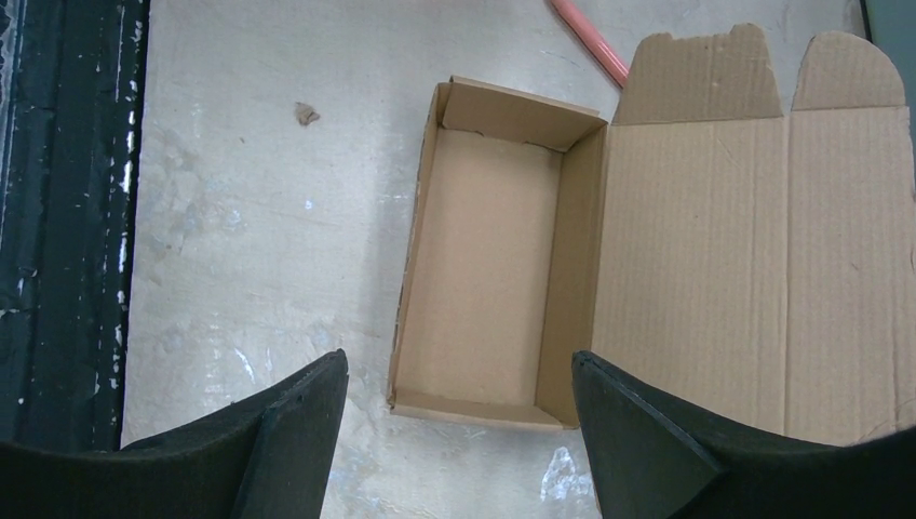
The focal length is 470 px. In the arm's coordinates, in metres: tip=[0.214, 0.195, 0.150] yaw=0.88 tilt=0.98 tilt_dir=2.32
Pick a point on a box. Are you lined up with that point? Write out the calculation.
Box: pixel (682, 238)
Going straight down, the gripper lands at: (418, 343)
Offset right in the picture ≈ 0.130 m
Offset up in the picture ≈ 0.054 m
Picture right, in the arm's axes = (cos(yaw), sin(yaw)) = (cos(0.88), sin(0.88)) = (0.637, 0.771)
Picture up, in the arm's axes = (-sin(yaw), cos(yaw)) = (-0.771, 0.637)
Move = offset right · picture right + offset up · picture up = 0.130 · (0.637, 0.771) + 0.054 · (-0.771, 0.637) = (0.041, 0.135) m
Goal = tip + move = (0.214, 0.195) + (0.041, 0.135) = (0.255, 0.330) m
Length of the move = √(0.041² + 0.135²) = 0.141 m
Lined up (within 0.02 m)? 0.141 ≥ 0.02, so no
